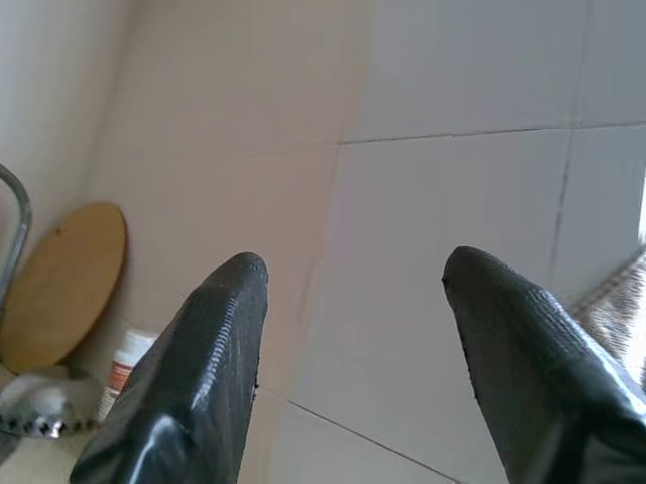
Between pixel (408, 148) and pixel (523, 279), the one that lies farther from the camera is pixel (408, 148).
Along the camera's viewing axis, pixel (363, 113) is three hundred seventy-six millimetres out.
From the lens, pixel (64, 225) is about six hundred eighty-five millimetres away.
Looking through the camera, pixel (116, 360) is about three hundred seventy-three millimetres away.
